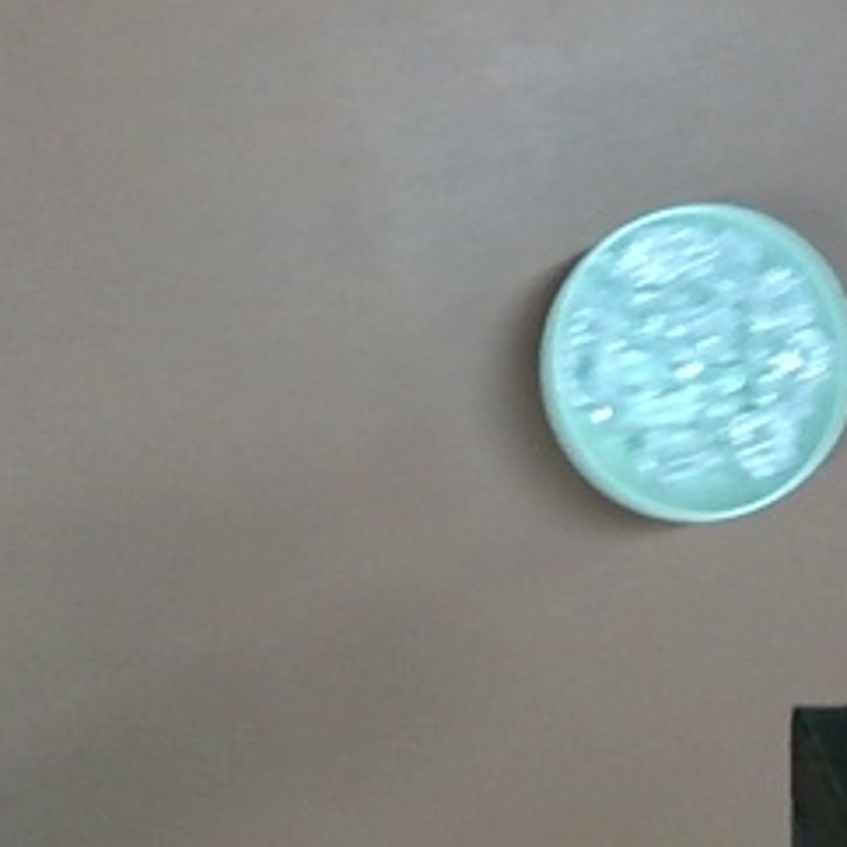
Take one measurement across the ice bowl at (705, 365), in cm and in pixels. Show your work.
Physical size ≈ 13.6 cm
Opposite edges: (700, 204), (700, 523)
Apparent size = 523 - 204 = 319 px
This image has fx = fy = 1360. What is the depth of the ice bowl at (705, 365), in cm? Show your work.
Distance = focal length * physical size / apparent size = 1360 * 13.6 / 319 = 58.0 cm
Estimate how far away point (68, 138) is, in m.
0.603
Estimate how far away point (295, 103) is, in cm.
61.4
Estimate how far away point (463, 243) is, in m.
0.619
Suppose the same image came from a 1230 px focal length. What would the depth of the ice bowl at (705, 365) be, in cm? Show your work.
Distance = focal length * physical size / apparent size = 1230 * 13.6 / 319 = 52.4 cm
